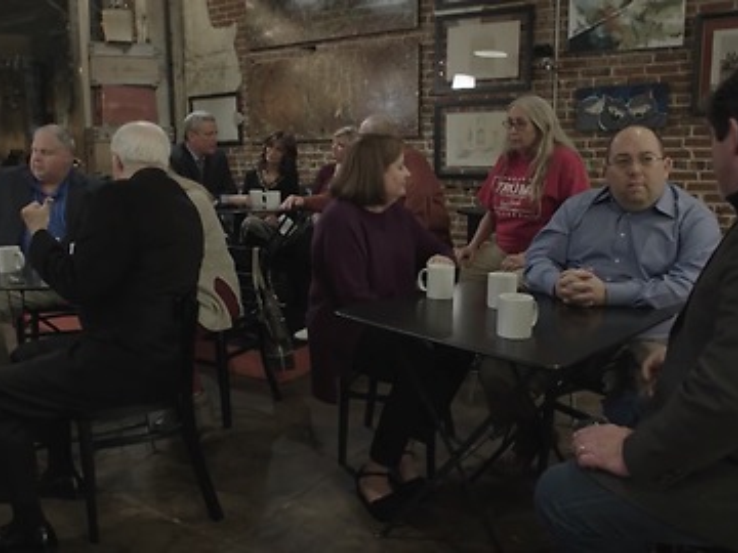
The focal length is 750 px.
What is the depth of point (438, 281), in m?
2.258
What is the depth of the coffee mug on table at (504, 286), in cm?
210.5
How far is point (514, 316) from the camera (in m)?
1.787
